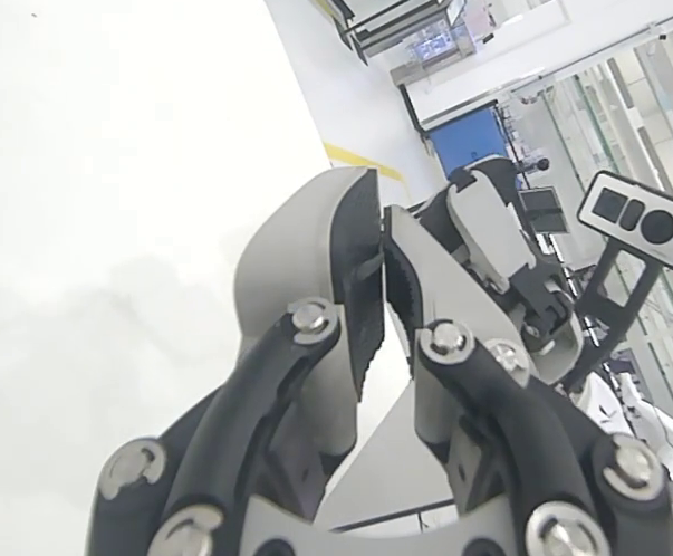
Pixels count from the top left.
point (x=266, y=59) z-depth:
60.3 cm
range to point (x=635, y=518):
6.8 cm
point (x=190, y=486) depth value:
7.6 cm
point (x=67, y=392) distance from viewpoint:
25.4 cm
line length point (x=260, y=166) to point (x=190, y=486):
45.1 cm
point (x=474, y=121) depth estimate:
405.2 cm
